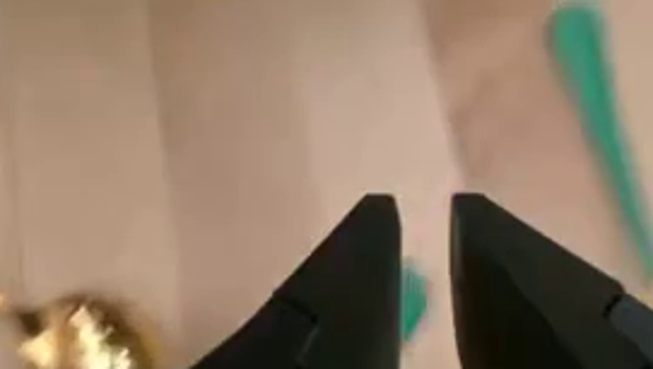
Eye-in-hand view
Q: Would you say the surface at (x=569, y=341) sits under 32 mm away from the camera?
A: Nope.
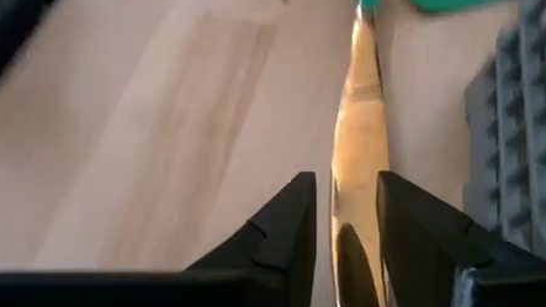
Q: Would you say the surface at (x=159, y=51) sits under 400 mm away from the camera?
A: Yep.
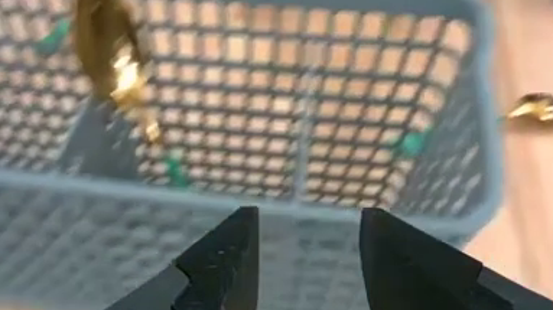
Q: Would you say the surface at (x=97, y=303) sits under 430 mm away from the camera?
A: Yep.
